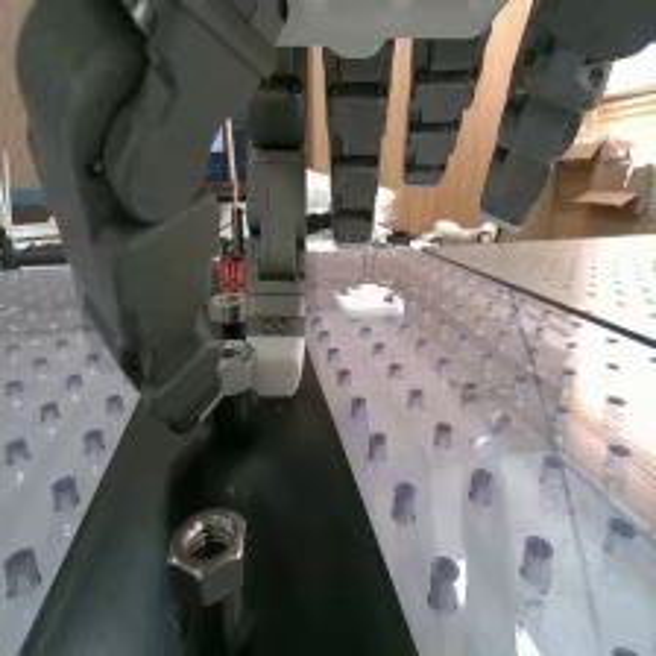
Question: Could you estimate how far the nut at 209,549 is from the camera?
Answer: The nut at 209,549 sits about 0.07 m away.

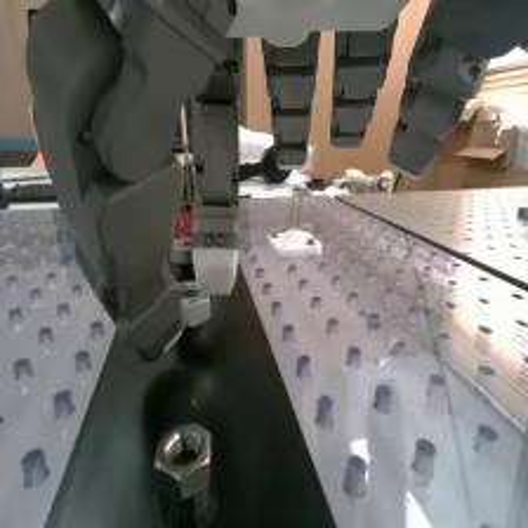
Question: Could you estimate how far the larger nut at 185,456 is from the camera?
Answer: The larger nut at 185,456 sits about 0.08 m away.

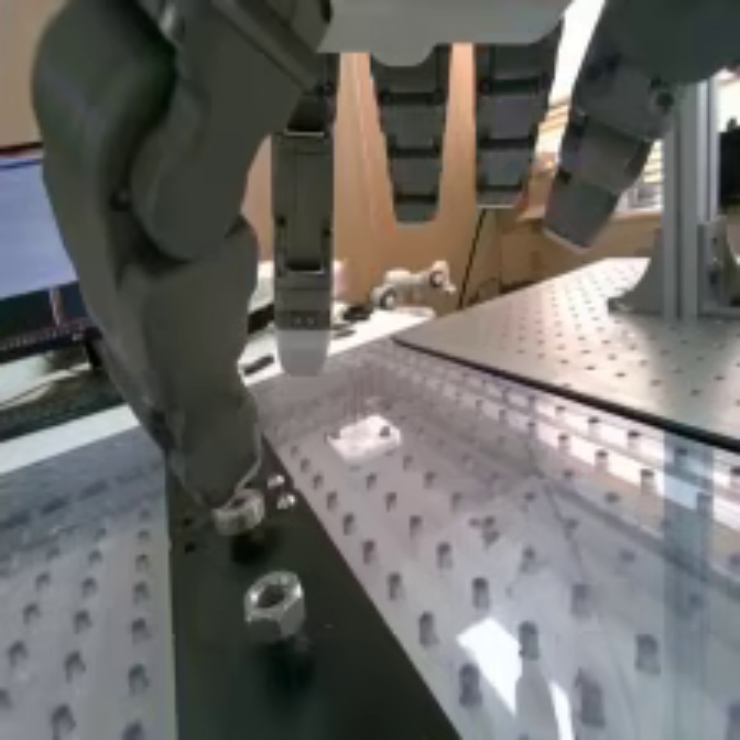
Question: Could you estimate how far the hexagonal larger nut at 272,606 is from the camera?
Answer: The hexagonal larger nut at 272,606 sits about 0.15 m away.

